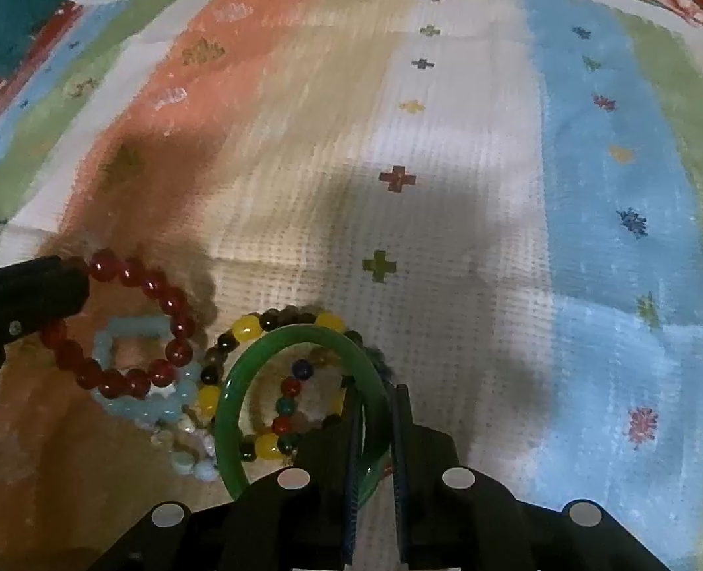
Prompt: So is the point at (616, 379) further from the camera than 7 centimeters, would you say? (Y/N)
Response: Y

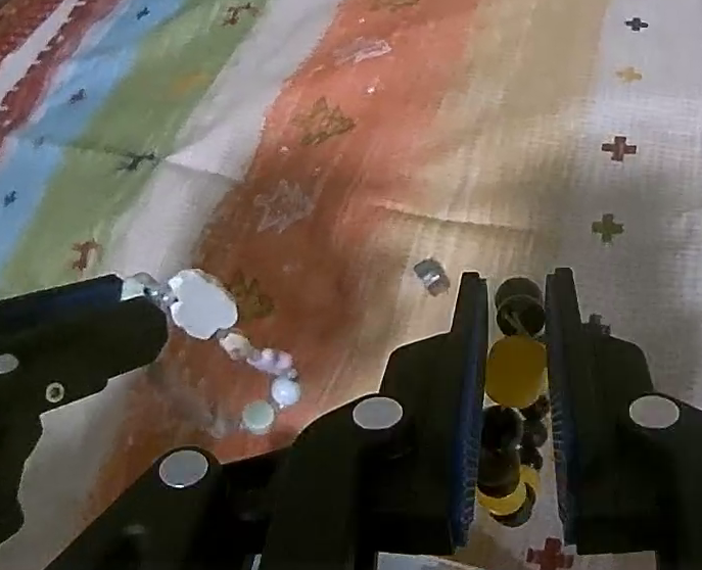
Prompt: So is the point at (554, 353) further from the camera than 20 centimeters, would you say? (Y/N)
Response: N

